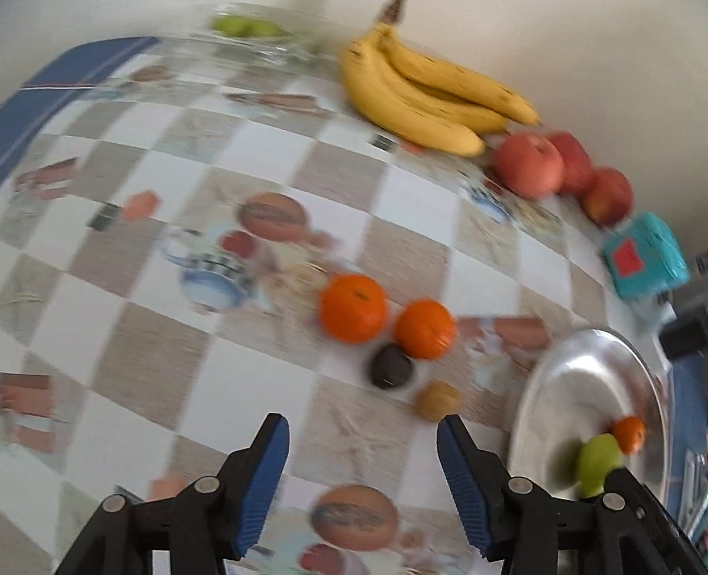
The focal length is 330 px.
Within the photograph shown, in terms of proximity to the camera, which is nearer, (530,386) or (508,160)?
(530,386)

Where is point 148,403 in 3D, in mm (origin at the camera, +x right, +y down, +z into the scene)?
(-117, 61, 155)

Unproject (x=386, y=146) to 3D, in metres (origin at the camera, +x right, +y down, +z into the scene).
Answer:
(0.029, -0.130, 0.286)

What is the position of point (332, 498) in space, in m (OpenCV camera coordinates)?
(-0.012, 0.115, 0.156)

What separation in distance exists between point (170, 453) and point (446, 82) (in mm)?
389

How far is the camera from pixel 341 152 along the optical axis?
10.57 inches

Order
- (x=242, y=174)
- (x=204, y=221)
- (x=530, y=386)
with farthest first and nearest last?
(x=242, y=174) > (x=204, y=221) > (x=530, y=386)

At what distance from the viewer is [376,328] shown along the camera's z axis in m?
0.182

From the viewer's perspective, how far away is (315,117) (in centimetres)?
28.7

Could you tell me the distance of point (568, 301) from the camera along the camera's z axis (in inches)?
10.39

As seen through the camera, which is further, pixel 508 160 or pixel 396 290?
pixel 508 160

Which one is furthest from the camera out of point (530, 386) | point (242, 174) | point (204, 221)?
point (242, 174)

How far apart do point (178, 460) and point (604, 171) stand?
50.3 centimetres

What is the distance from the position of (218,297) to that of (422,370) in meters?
0.135

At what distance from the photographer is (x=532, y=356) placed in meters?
0.227

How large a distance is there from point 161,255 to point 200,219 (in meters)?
0.038

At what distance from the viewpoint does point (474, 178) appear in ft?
0.990

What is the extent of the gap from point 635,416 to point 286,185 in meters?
0.383

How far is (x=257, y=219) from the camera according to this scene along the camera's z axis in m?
0.223

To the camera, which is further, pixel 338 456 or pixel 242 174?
pixel 242 174

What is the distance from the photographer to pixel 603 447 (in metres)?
0.176

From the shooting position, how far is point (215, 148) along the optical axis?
0.799 ft

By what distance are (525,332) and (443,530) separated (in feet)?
0.521
